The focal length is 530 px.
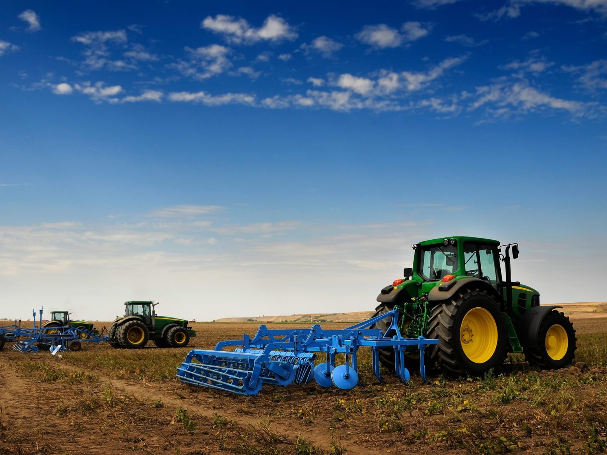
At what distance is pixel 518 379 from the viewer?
8.73 m

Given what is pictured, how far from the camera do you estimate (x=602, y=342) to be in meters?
17.2

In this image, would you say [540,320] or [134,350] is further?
[134,350]

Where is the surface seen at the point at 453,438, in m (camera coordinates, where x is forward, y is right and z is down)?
(5.39, 1.52, 2.15)

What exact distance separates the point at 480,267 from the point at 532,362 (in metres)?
2.18

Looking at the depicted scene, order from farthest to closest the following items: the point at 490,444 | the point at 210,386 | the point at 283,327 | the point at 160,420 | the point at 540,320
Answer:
the point at 283,327 > the point at 540,320 > the point at 210,386 > the point at 160,420 > the point at 490,444

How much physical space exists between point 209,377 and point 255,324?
193ft

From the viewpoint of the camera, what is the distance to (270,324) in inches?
2661

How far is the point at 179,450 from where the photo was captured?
5366 mm

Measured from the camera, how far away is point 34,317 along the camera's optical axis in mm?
21602

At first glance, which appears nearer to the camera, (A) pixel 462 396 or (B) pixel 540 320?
(A) pixel 462 396

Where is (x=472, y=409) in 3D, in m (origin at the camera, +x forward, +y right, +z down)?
(6.49, 2.07, 2.22)

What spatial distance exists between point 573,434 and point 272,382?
14.5 ft

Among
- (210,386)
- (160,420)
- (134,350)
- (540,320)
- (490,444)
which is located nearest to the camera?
(490,444)

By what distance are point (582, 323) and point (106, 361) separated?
39616 mm

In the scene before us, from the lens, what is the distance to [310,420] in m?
6.59

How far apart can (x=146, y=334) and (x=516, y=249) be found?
1613 cm

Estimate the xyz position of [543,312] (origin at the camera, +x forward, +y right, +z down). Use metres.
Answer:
(10.30, 4.63, 1.65)

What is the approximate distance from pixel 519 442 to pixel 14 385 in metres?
9.57

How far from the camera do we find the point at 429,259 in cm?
1055

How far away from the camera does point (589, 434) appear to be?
17.2 ft

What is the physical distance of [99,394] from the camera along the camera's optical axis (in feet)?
28.8

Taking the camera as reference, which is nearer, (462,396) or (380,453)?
(380,453)
